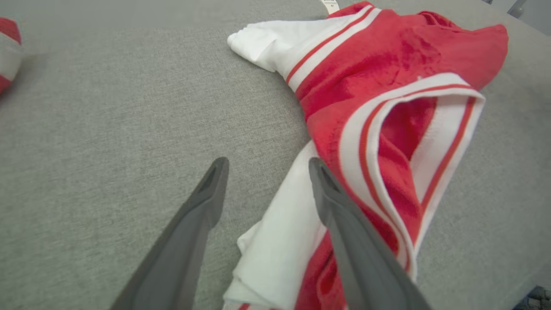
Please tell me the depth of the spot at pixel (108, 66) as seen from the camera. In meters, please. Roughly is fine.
0.19
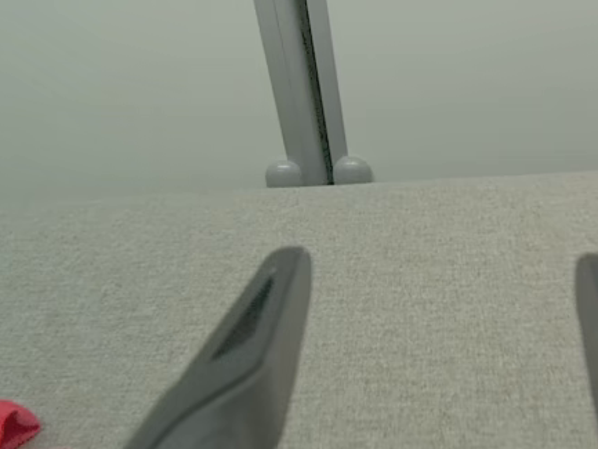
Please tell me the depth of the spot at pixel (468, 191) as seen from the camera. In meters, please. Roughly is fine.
0.37
